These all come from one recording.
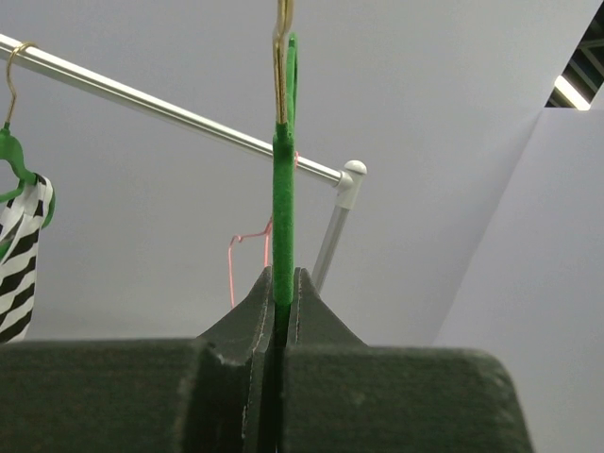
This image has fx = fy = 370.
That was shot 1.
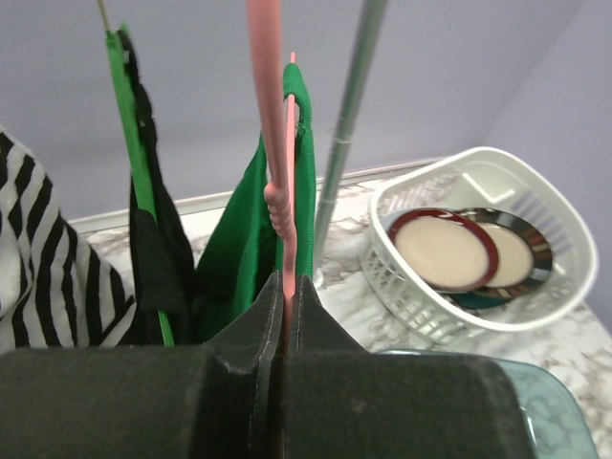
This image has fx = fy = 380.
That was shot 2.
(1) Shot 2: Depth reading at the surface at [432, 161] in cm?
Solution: 96.1 centimeters.
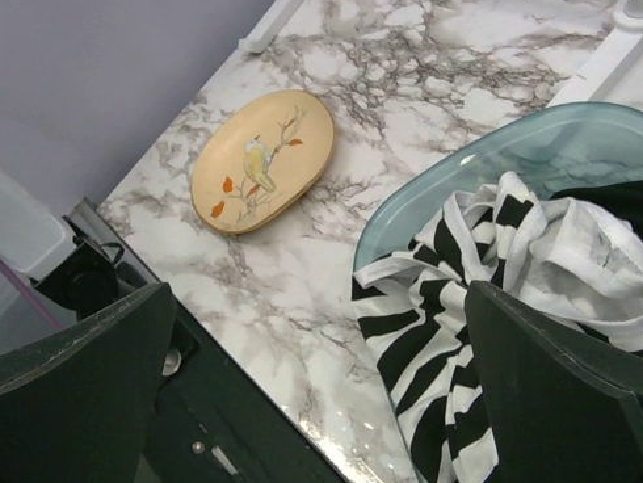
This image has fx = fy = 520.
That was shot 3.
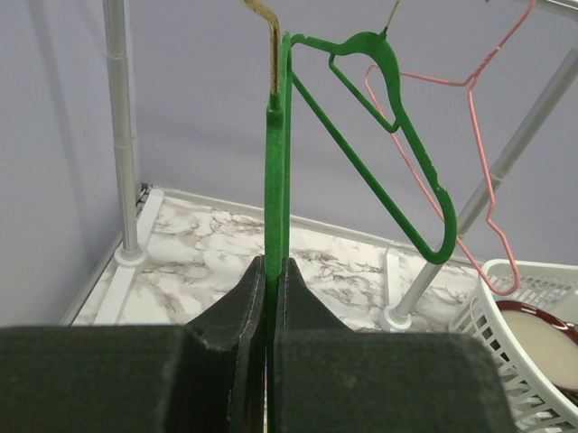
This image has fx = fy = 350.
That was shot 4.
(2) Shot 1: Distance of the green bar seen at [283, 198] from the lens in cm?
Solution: 10.7 centimeters.
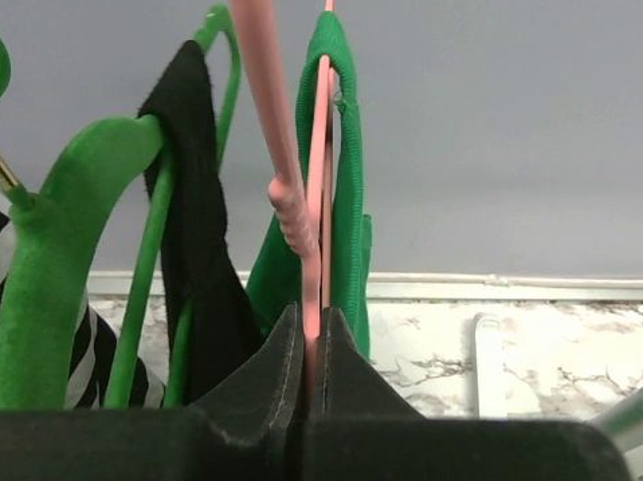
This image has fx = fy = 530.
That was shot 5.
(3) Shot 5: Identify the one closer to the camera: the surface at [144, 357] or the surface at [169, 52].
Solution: The surface at [169, 52].
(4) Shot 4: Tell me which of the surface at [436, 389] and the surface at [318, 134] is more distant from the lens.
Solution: The surface at [318, 134].
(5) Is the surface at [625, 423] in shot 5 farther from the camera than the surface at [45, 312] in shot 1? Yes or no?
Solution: No.
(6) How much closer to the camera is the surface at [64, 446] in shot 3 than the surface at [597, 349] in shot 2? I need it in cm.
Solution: 63.7 centimeters.
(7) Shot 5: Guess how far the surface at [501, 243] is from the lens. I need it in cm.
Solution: 57.6 centimeters.
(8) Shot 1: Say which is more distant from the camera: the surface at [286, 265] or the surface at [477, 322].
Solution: The surface at [477, 322].
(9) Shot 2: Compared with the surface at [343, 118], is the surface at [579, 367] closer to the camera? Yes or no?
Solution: No.
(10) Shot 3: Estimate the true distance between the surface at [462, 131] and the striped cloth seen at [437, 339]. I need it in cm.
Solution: 26.4 centimeters.
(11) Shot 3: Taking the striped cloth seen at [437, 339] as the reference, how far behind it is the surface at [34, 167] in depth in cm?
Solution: 40.2 centimeters.
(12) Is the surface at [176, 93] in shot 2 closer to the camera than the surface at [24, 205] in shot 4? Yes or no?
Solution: No.
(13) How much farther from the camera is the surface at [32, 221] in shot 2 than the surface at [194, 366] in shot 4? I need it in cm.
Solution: 38.6 centimeters.
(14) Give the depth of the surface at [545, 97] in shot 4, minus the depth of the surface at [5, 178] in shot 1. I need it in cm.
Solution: -15.1 centimeters.
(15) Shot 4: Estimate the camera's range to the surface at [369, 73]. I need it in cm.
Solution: 62.2 centimeters.
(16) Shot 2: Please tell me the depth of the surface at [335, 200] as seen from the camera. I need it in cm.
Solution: 48.8 centimeters.
